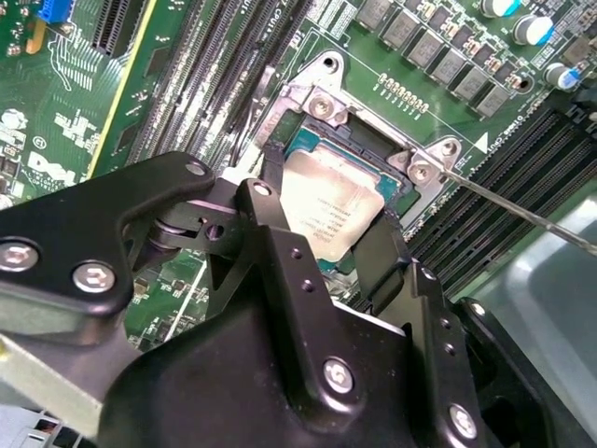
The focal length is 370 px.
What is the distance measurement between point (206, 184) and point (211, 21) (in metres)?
0.059

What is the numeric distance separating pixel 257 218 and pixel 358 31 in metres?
0.075

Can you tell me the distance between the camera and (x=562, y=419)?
0.083 m

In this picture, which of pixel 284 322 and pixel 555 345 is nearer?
pixel 284 322

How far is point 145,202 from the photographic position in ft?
0.273

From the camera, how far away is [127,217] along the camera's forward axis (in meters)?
0.077

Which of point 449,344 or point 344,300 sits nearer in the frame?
point 449,344

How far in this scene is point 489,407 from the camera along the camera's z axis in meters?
0.093

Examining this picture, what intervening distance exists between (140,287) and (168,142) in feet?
0.277

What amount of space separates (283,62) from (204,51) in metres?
0.027

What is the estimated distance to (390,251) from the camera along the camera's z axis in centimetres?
12.7

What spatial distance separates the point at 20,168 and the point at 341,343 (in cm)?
15.9

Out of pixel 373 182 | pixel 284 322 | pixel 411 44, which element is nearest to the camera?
pixel 284 322

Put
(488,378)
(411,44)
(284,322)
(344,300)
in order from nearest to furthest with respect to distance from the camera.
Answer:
(284,322) < (488,378) < (411,44) < (344,300)

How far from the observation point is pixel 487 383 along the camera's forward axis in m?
0.097

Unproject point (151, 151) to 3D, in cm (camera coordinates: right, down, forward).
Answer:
(-5.7, -2.8, 14.5)

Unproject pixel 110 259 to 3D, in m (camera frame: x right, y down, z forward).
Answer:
(-0.033, 0.007, 0.066)

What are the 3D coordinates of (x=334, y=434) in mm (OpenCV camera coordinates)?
(6, 35, 60)

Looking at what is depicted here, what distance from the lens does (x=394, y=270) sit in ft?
0.404

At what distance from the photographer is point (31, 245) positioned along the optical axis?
6.1cm

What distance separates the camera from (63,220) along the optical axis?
69 millimetres

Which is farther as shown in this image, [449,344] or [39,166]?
[39,166]

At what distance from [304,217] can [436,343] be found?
7.4cm
